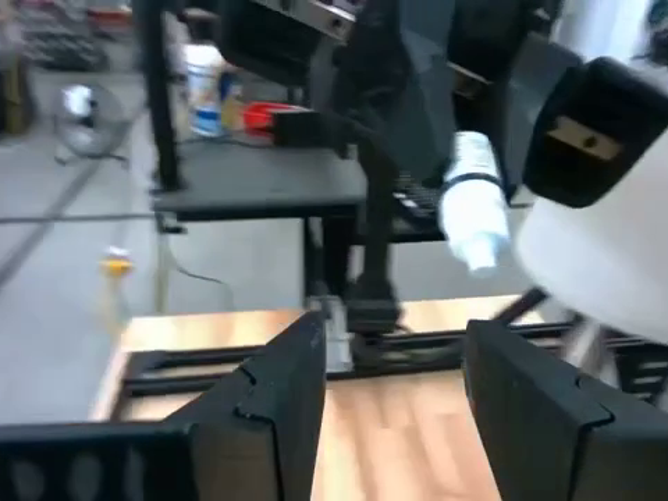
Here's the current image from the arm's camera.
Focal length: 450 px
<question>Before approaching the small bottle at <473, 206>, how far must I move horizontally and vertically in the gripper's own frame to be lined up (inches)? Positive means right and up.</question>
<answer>(0.7, 1.1)</answer>
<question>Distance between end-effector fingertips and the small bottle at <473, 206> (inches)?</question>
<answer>1.5</answer>
